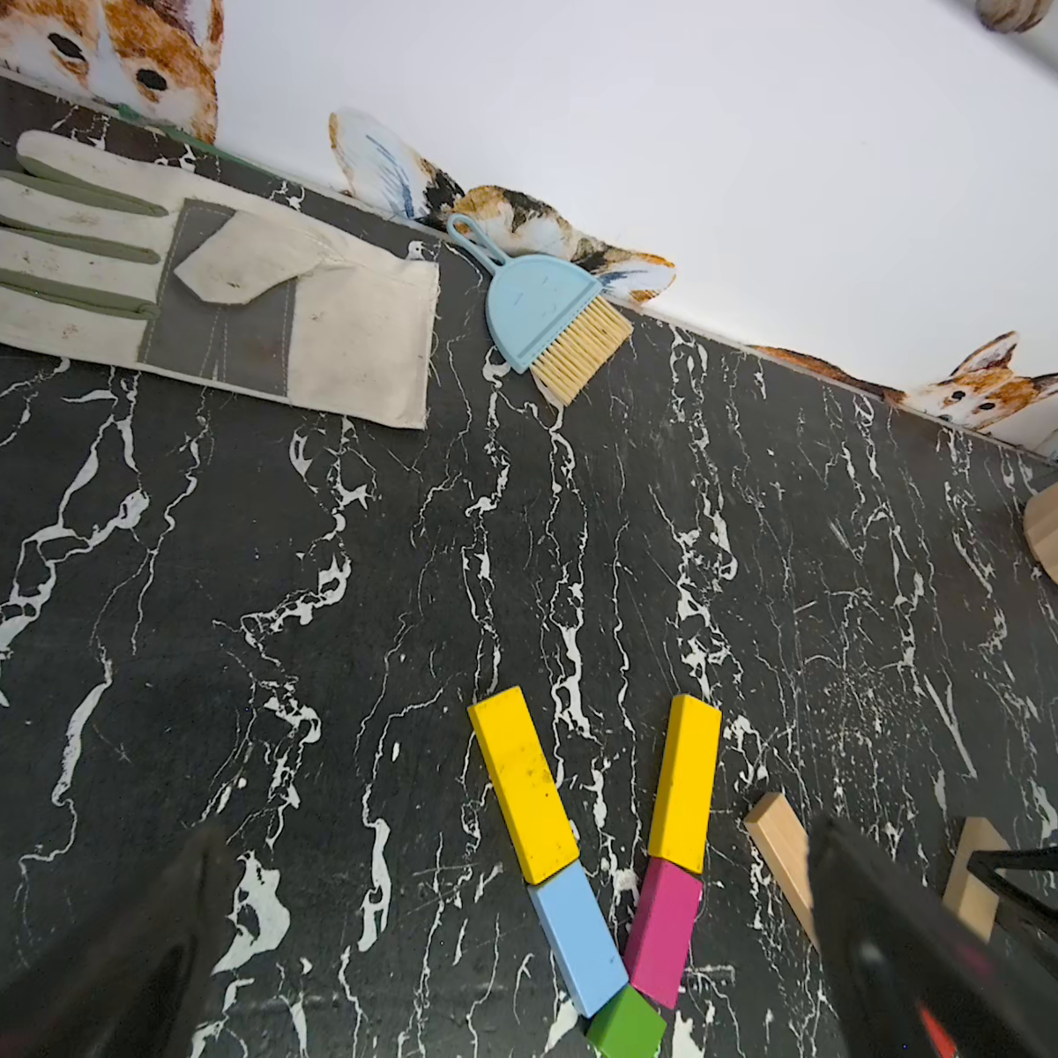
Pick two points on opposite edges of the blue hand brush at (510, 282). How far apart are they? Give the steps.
Real size ~ 15.2 cm
Edge pixels: (447, 225), (600, 365)
Apparent size = sqrt((600 - 447)**2 + (365 - 225)**2) = 207 px
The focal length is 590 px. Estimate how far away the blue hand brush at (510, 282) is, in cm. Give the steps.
Depth = focal length * real size / apparent size = 590 * 15.2 / 207 = 43.3 cm
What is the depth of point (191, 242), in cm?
35.6
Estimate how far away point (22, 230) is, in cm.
32.3
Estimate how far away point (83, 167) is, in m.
0.347
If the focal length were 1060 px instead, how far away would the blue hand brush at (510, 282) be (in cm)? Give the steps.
Depth = focal length * real size / apparent size = 1060 * 15.2 / 207 = 77.8 cm
